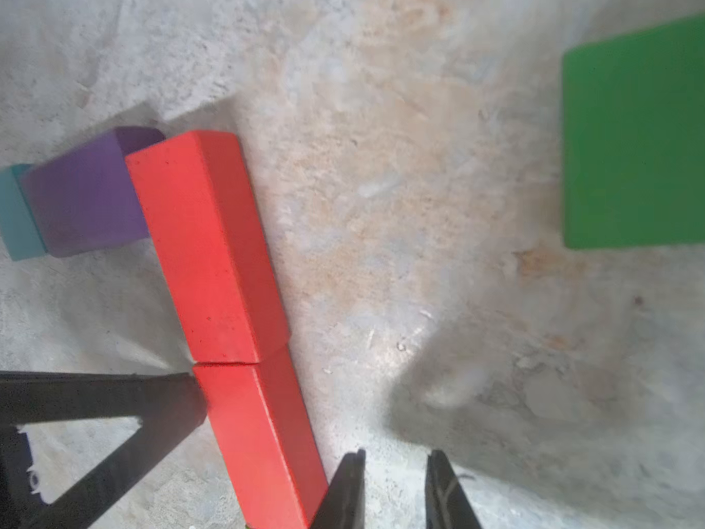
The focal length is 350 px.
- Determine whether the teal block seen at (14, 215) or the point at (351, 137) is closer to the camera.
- the point at (351, 137)
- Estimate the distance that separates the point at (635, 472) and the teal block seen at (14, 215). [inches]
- 8.5in
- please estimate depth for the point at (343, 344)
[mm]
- 108mm
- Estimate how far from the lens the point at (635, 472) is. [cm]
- 7.4cm
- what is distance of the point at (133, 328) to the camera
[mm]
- 161mm
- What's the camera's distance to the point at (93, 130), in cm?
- 13.7cm
